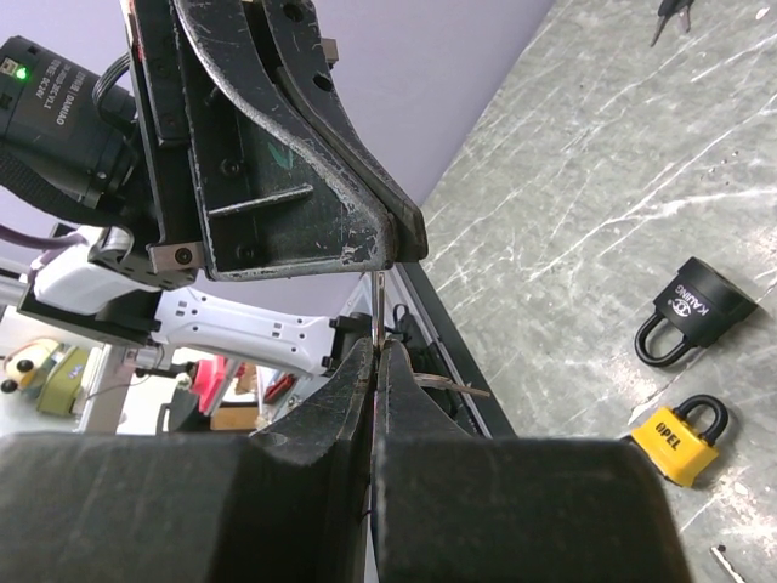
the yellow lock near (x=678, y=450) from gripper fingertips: 0.289 m.
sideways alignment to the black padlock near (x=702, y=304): 0.231 m to the right.
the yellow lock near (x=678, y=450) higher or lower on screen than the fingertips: Lower.
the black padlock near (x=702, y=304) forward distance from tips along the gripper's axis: 0.137 m.
